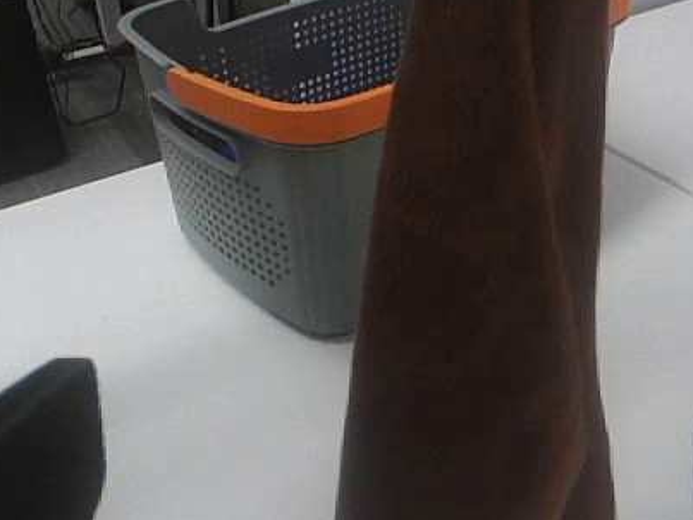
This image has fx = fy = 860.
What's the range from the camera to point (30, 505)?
Approximately 103 mm.

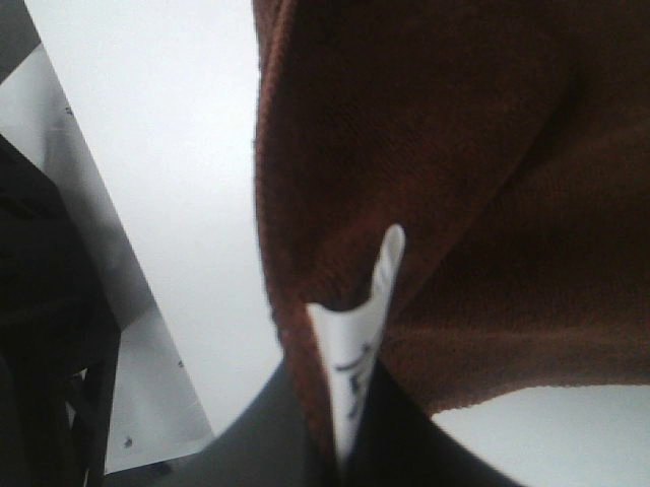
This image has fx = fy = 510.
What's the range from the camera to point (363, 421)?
Approximately 76 mm.

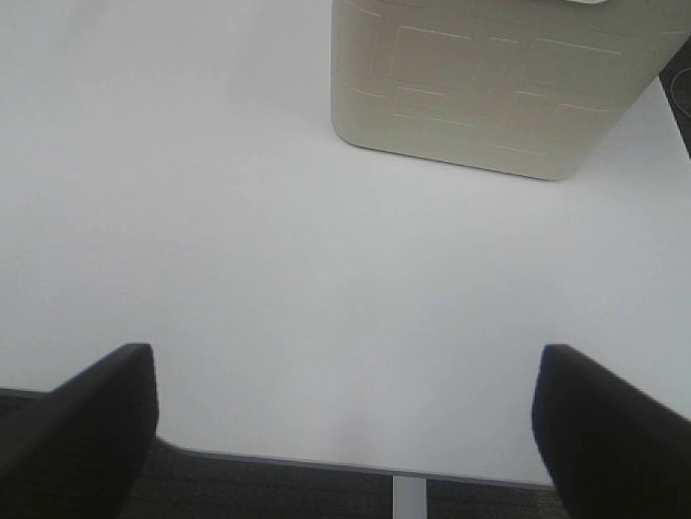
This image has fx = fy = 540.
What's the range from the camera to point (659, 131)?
Approximately 521 mm.

